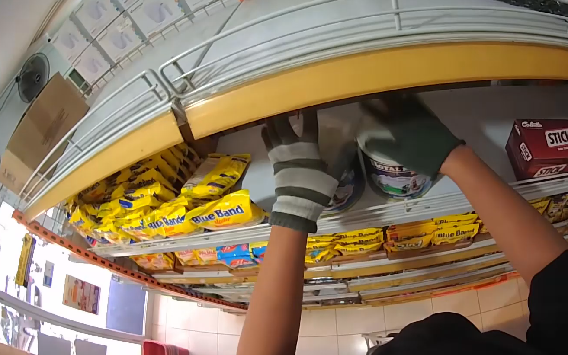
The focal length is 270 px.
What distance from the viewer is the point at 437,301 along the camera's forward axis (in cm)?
167.7

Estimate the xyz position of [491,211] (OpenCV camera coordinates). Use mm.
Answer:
(298, 44, 297)

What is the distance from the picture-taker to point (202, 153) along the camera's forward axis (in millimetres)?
819

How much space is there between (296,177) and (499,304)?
210.2cm

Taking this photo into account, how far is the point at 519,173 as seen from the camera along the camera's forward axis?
0.40 meters

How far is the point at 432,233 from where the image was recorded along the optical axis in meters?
0.62

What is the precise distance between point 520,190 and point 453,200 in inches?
6.75

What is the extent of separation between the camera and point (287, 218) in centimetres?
37.5

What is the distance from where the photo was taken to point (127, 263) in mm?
1054

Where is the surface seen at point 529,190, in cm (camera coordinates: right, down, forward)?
(52.3, 1.5, 39.0)

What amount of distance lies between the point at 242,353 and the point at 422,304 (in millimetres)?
1936

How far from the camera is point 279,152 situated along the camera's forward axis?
0.42 meters

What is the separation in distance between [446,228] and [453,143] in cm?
37.5

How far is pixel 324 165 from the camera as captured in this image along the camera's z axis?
397mm

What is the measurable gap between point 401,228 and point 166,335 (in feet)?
9.52

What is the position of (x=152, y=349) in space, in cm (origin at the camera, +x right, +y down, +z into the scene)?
(-138.6, 159.3, 197.1)

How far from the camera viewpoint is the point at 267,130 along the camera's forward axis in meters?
0.42
